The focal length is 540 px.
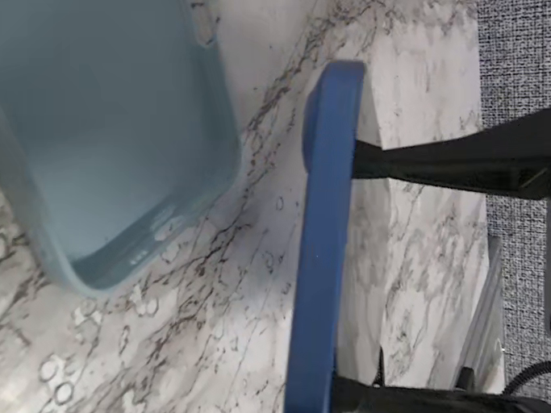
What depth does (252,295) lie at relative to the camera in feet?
0.69

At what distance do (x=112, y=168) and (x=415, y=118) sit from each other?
0.27 metres

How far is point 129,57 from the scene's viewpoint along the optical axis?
15.2 centimetres

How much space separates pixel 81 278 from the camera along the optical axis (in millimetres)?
137

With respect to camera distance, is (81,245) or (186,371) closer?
(81,245)

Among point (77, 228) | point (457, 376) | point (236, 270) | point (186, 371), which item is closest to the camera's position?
point (77, 228)

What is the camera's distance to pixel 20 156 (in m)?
0.12

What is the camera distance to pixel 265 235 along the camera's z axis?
8.49 inches

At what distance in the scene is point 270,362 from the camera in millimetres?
224

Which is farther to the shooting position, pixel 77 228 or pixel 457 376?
pixel 457 376

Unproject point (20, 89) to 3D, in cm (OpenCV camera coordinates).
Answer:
(-5.8, -2.5, 12.5)

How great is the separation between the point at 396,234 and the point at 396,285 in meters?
0.03

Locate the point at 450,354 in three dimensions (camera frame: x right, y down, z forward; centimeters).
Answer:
(15.7, 12.2, 48.2)

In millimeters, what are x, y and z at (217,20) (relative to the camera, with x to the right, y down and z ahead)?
(-19, -59, 182)

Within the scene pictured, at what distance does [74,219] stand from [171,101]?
0.05 meters

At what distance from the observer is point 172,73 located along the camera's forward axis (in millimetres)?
167

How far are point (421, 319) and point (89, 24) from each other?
330 mm

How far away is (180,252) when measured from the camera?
6.90 inches

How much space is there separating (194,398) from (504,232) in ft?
1.86

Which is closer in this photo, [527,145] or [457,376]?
[527,145]

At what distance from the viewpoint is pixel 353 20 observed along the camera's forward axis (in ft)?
0.89

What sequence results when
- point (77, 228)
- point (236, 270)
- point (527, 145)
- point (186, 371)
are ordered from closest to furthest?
point (77, 228)
point (527, 145)
point (186, 371)
point (236, 270)
